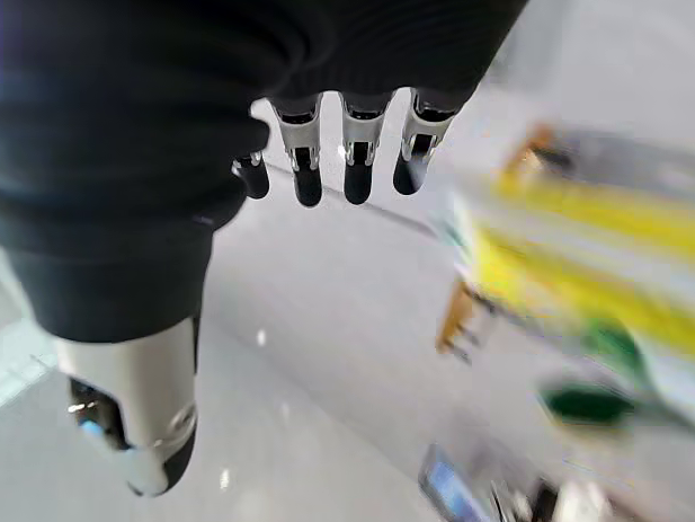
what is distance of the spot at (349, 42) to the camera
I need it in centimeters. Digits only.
7.4

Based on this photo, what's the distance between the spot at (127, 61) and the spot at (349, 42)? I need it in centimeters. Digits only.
4.4

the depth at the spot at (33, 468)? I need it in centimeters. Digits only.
125.9

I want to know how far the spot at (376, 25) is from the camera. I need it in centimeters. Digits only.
7.1

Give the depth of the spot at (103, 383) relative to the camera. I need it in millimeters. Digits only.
96

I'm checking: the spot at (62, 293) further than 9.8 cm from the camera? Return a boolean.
False

